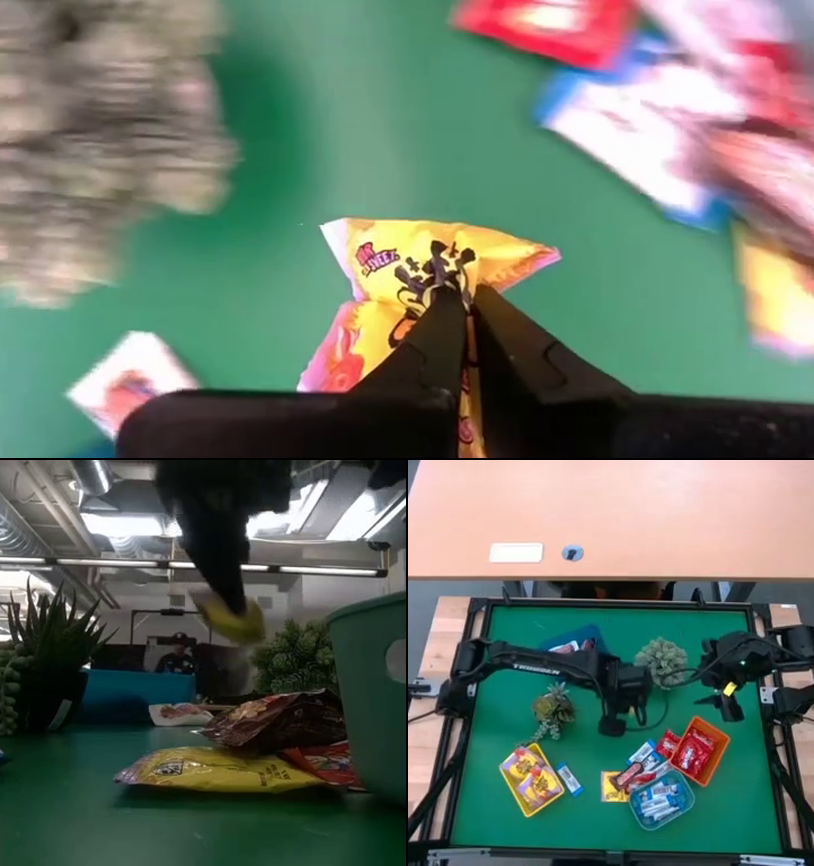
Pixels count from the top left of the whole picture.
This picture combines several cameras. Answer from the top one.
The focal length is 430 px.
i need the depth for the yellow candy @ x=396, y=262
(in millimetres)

The depth is 108 mm.

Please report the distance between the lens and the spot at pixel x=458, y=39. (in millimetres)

Roughly 215 mm.

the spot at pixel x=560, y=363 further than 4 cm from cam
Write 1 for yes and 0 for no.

1

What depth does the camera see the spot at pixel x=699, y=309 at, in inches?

About 8.0 in from the camera.

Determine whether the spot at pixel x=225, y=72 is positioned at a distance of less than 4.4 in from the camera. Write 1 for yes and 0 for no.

0

